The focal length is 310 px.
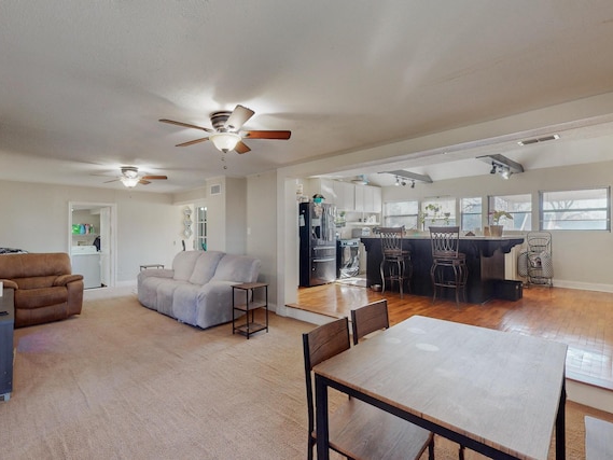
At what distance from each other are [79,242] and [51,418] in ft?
23.2

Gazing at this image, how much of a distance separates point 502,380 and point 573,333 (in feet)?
10.5

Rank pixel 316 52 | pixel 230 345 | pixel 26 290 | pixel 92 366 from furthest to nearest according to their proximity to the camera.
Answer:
pixel 26 290
pixel 230 345
pixel 92 366
pixel 316 52

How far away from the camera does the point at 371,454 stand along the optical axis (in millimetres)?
1224

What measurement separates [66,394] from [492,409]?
3.04m

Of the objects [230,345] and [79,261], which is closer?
[230,345]

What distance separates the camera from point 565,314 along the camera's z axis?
4158 mm

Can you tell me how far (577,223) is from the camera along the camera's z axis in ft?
19.7

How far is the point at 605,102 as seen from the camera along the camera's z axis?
2251 millimetres

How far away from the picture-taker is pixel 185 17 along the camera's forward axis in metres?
1.44

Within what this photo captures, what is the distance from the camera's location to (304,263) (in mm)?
6312

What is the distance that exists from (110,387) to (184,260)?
3.15 m

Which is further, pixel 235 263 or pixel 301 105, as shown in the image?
pixel 235 263

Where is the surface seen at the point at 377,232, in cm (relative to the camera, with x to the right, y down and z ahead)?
(124, 4, 536)

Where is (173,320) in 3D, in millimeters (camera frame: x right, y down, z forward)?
(-1958, 1336, 4493)

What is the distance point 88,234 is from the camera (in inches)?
314

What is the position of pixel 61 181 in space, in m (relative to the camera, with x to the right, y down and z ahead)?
(-4.86, -0.96, 6.03)

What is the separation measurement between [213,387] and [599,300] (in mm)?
5973

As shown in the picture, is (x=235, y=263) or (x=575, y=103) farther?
(x=235, y=263)

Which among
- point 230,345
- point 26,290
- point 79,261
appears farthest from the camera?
point 79,261

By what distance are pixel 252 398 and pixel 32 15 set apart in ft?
8.81

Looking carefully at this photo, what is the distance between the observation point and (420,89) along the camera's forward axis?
220 centimetres

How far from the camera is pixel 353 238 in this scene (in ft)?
25.8
